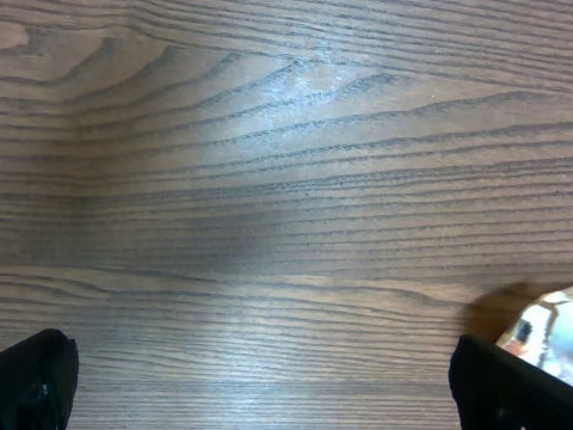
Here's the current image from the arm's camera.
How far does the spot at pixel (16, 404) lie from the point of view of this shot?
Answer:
The spot at pixel (16, 404) sits about 7.6 centimetres away.
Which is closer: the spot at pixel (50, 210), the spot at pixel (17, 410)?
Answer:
The spot at pixel (17, 410), by the look of it.
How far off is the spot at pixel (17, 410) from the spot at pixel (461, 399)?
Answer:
9.8 centimetres
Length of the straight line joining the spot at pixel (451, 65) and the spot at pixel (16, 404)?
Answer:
That's roughly 23.9 centimetres.
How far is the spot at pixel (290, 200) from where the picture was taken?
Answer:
Somewhere near 22.0 centimetres.
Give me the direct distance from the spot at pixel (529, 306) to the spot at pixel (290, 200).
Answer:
Around 17.5 centimetres, point to point.
